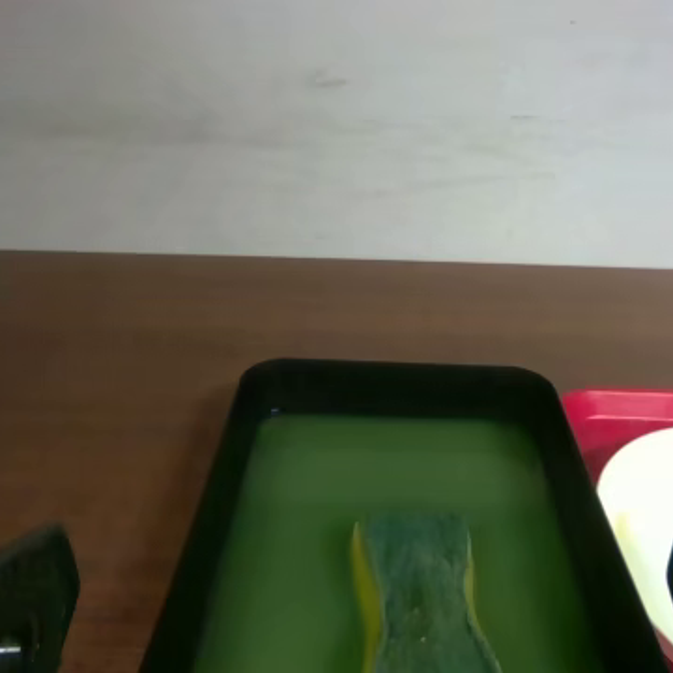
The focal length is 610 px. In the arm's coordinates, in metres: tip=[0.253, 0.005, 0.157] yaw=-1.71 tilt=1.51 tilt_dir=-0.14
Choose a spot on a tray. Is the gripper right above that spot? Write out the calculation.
Tray: at (357, 438)
Going straight down, the gripper lands: below the image
Error right in the image: about -0.006 m
Error up in the image: about 0.226 m
Image right, in the arm's axes = (cos(yaw), sin(yaw)) = (cos(-1.71), sin(-1.71)) = (-0.139, -0.990)
Image up, in the arm's axes = (-sin(yaw), cos(yaw)) = (0.990, -0.139)
Move = error right * image right + error up * image up = -0.006 * (-0.139, -0.990) + 0.226 * (0.990, -0.139) = (0.225, -0.025) m
Goal = tip + move = (0.253, 0.005) + (0.225, -0.025) = (0.478, -0.020) m
Distance to move = sqrt(0.225^2 + (-0.025)^2) = 0.226 m
Lined up (within 0.02 m)? 0.226 >= 0.02, so no
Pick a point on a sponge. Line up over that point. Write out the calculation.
Sponge: at (410, 548)
Going straight down, the gripper lands: below the image
Error right in the image: about 0.020 m
Error up in the image: about 0.123 m
Image right, in the arm's axes = (cos(yaw), sin(yaw)) = (cos(-1.71), sin(-1.71)) = (-0.139, -0.990)
Image up, in the arm's axes = (-sin(yaw), cos(yaw)) = (0.990, -0.139)
Move = error right * image right + error up * image up = 0.020 * (-0.139, -0.990) + 0.123 * (0.990, -0.139) = (0.119, -0.037) m
Goal = tip + move = (0.253, 0.005) + (0.119, -0.037) = (0.372, -0.032) m
Distance to move = sqrt(0.119^2 + (-0.037)^2) = 0.125 m
Lined up already (within 0.02 m)? 0.125 >= 0.02, so no
